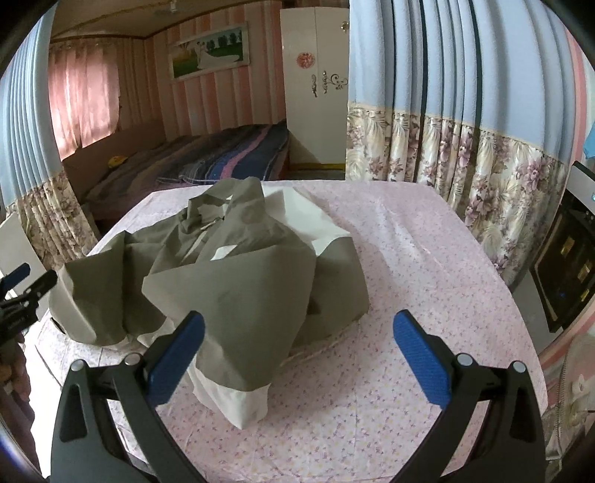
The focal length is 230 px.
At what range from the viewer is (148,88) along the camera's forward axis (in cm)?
242.2

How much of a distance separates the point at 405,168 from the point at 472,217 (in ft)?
0.959

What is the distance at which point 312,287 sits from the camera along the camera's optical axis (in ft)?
0.786

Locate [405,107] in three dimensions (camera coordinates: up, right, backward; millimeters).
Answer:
(387, 303, -512)

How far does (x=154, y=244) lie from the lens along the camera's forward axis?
0.316m

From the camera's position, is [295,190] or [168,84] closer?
[295,190]

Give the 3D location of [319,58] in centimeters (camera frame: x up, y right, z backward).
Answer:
(206.1, 23.5, -192.1)

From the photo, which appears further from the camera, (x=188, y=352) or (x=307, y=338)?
(x=307, y=338)

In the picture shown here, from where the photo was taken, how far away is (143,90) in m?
2.351

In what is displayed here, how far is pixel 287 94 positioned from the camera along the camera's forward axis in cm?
222.9

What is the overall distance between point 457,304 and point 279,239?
0.287 metres

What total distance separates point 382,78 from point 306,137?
2222mm

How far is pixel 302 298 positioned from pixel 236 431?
0.170 metres

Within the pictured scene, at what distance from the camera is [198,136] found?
2748 mm

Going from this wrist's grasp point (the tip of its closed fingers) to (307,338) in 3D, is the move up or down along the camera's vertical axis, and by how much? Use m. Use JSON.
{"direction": "down", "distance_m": 0.054}

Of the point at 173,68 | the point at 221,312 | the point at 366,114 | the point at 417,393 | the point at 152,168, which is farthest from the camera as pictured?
the point at 173,68

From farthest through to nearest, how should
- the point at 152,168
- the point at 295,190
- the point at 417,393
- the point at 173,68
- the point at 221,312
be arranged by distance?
the point at 173,68
the point at 152,168
the point at 295,190
the point at 417,393
the point at 221,312

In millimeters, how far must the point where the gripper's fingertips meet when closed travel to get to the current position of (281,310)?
47

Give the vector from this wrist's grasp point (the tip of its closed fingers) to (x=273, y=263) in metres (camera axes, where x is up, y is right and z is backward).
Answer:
(0.021, -0.021, -0.051)

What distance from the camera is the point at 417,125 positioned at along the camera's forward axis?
556mm

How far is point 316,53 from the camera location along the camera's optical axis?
6.190 feet

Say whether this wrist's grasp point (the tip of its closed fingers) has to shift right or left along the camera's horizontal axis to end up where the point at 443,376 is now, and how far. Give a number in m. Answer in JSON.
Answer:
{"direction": "right", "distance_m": 0.048}

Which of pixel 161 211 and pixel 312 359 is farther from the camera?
pixel 161 211

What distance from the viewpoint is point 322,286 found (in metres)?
0.244

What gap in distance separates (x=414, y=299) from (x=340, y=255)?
13.8 cm

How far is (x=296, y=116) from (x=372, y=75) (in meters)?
2.184

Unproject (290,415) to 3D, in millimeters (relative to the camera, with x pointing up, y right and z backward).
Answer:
(-184, -9, -195)
